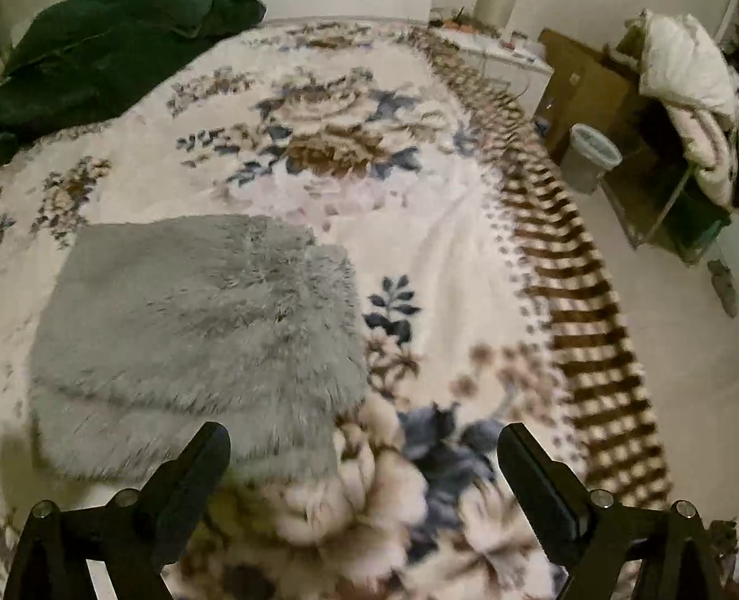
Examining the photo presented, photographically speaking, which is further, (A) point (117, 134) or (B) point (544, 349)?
(A) point (117, 134)

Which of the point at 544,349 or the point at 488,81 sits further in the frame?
the point at 488,81

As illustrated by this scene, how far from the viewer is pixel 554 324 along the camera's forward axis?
28.9 cm

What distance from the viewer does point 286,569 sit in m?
0.176

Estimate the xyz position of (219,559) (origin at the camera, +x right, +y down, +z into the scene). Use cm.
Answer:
(-10.7, 18.2, 17.2)

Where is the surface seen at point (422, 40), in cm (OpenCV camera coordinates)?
(13.8, -66.9, 67.9)

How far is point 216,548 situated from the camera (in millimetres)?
177

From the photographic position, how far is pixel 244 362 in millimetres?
251

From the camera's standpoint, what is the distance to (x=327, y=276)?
0.969ft

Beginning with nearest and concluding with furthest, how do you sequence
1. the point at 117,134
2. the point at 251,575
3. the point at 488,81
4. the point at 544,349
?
the point at 251,575, the point at 544,349, the point at 117,134, the point at 488,81

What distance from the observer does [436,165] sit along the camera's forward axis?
38.8 cm

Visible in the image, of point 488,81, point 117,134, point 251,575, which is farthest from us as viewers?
point 488,81

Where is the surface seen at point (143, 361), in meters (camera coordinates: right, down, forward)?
(-0.190, 0.048, 0.239)

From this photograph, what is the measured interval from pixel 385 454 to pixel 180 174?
384 millimetres

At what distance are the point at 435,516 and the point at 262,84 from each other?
25.12 inches

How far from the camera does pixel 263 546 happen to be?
18.3 centimetres

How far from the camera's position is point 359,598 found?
17.0 cm

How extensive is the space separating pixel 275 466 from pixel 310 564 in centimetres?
7.7

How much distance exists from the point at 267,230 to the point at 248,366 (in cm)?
13.6

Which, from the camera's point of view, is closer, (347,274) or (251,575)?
(251,575)

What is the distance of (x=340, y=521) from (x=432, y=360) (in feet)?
0.463

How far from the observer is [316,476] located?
0.696 feet

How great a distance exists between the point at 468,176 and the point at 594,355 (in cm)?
24.7
